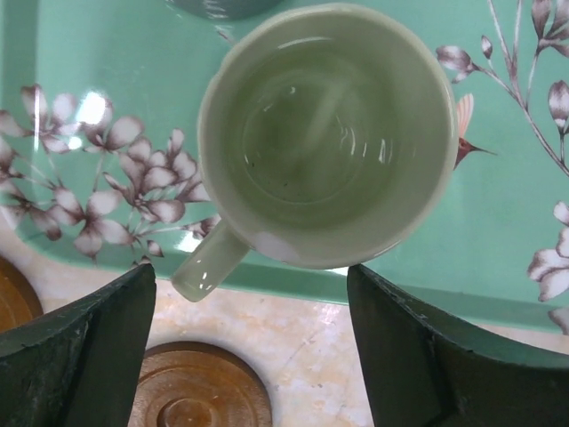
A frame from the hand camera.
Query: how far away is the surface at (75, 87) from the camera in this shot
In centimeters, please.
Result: around 20.3 cm
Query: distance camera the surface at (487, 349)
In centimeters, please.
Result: around 7.2 cm
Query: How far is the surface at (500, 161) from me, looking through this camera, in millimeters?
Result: around 225 mm
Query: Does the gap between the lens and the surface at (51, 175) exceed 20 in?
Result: no
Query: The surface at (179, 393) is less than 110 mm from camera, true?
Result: no
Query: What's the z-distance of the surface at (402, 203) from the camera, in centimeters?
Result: around 17.1 cm
